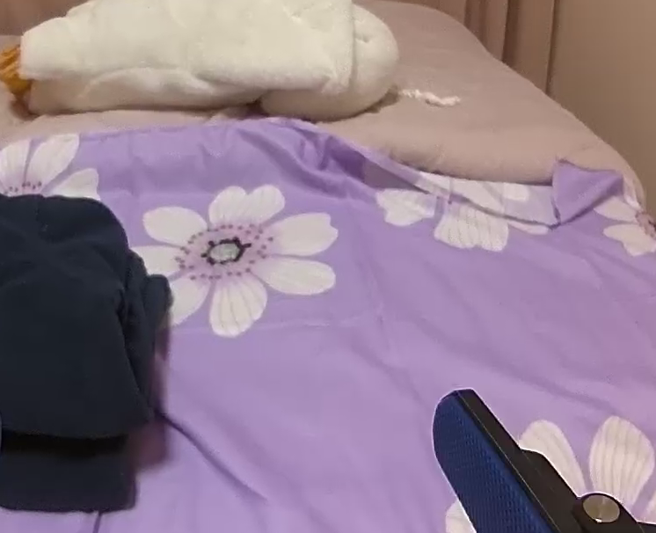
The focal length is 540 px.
The surface at (256, 213) appears at a camera distance of 62.2 cm.
Between the surface at (263, 504) and the sheet at (399, 341), the lens is nearest to the surface at (263, 504).
The segment joining the surface at (512, 375) and the sheet at (399, 341) has a length of 10.1 cm.
Of the surface at (413, 458) and the surface at (487, 39), the shallower in depth is the surface at (413, 458).
In camera coordinates, the surface at (171, 42) has a depth of 65.6 cm.
Of the pair the surface at (512, 375) and the surface at (60, 522), the one farther out is the surface at (512, 375).
